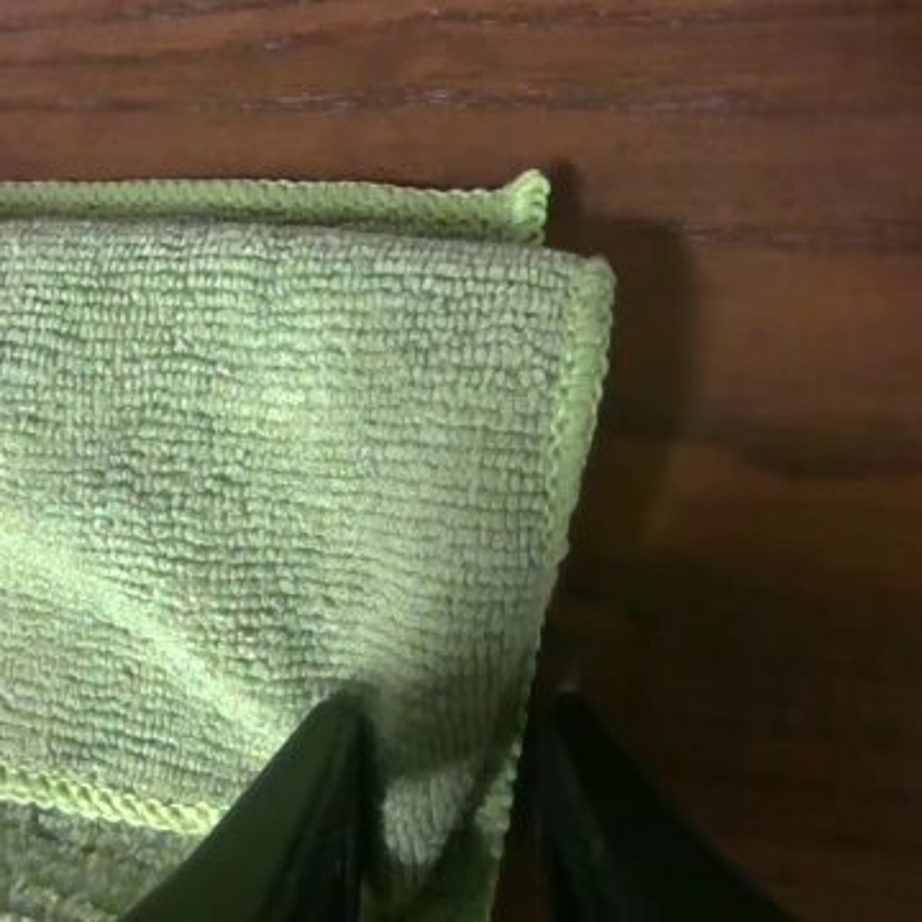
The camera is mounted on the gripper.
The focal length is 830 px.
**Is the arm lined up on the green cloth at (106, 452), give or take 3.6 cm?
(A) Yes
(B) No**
B

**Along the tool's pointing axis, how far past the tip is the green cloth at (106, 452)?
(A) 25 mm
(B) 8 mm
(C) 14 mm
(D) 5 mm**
A

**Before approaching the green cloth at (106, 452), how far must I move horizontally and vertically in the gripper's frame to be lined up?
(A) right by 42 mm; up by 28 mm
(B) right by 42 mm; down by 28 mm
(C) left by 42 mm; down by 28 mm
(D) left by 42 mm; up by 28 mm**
D

